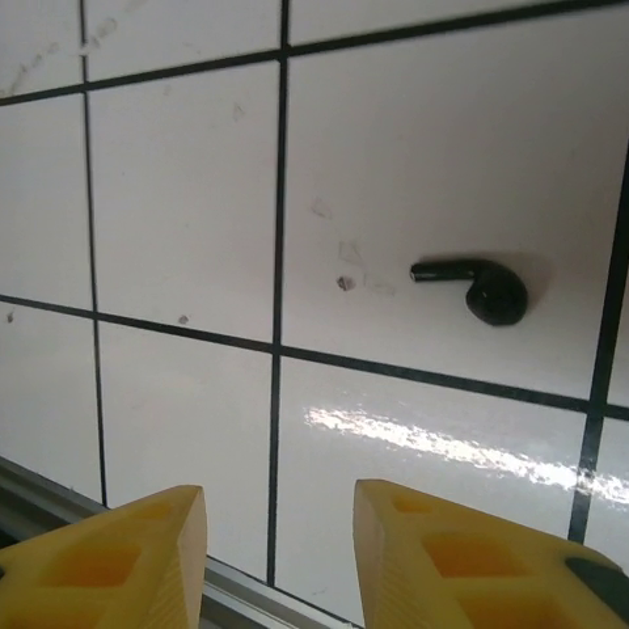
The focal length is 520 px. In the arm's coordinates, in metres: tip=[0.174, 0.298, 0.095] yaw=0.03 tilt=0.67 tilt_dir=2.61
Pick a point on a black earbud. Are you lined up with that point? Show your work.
Black earbud: at (476, 286)
Going straight down, the gripper lands at: (425, 399)
Gap right in the picture ≈ 0.015 m
Gap up in the picture ≈ 0.036 m
Picture right, in the arm's axes = (cos(yaw), sin(yaw)) = (cos(0.03), sin(0.03)) = (1.000, 0.030)
Picture up, in the arm's axes = (-sin(yaw), cos(yaw)) = (-0.030, 1.000)
Move = gap right × picture right + gap up × picture up = 0.015 × (1.000, 0.030) + 0.036 × (-0.030, 1.000) = (0.014, 0.036) m
Goal = tip + move = (0.174, 0.298) + (0.014, 0.036) = (0.188, 0.334) m
Length of the move = √(0.014² + 0.036²) = 0.039 m
Lined up (within 0.02 m)? 0.039 ≥ 0.02, so no
